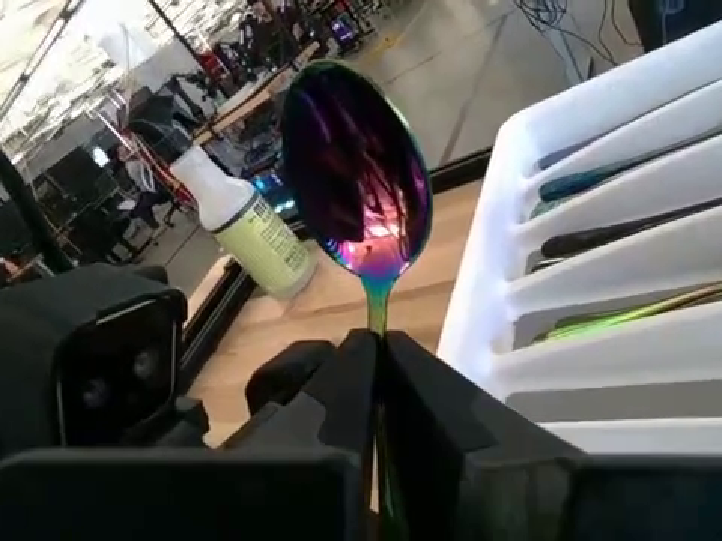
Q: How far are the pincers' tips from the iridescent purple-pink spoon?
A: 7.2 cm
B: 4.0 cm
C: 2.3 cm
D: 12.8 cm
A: B
